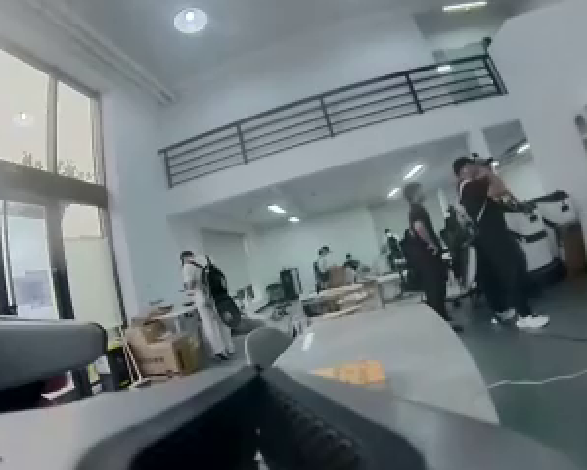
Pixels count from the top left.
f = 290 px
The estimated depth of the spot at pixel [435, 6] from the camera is 4.21 metres.
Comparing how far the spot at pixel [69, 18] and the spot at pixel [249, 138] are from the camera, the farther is the spot at pixel [249, 138].
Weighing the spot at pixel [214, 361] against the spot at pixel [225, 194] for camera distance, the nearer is the spot at pixel [214, 361].
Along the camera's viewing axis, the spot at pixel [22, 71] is 2.60 metres out.
